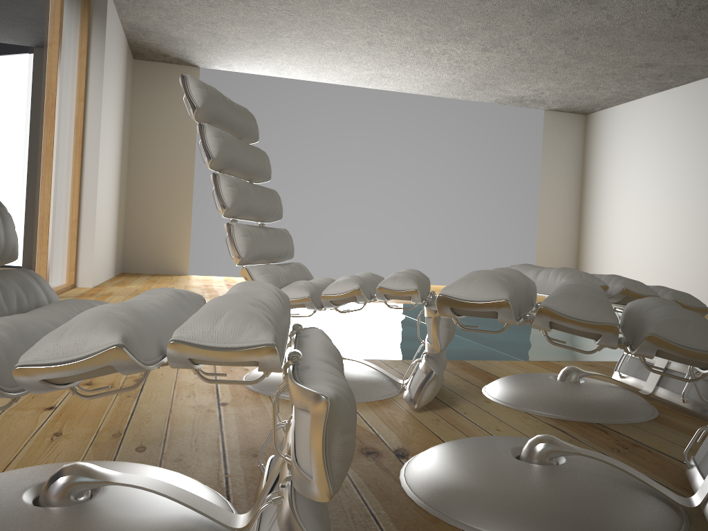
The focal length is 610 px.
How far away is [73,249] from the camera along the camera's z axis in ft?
16.2

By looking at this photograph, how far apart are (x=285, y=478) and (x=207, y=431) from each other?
28.4 inches

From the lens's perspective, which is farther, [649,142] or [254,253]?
[649,142]

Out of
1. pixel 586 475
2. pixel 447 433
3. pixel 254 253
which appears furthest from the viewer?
pixel 254 253

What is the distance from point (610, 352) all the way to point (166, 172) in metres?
5.50

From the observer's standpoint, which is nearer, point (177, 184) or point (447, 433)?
point (447, 433)

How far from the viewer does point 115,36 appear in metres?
5.50

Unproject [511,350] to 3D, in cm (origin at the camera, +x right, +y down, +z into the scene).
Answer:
(77, 50, 299)

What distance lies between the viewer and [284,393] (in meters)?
1.85

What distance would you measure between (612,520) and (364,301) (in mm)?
948

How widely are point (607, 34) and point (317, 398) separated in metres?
5.61

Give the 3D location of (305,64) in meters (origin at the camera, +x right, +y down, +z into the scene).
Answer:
(-0.55, -2.04, 6.85)

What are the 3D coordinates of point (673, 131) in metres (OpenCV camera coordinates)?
(3.61, -1.30, 6.92)

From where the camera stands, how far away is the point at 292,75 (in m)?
7.31

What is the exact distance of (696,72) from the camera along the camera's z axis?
6.34 meters

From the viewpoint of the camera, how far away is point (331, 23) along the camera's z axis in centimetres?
553

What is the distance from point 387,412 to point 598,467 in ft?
2.17

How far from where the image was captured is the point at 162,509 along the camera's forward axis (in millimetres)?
934

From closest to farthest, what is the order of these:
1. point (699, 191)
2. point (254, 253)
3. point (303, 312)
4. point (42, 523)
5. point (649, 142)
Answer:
point (42, 523)
point (254, 253)
point (303, 312)
point (699, 191)
point (649, 142)

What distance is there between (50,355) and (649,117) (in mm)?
7848

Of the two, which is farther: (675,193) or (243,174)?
(675,193)

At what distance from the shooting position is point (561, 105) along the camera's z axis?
8052 mm

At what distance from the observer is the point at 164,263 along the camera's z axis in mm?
7145
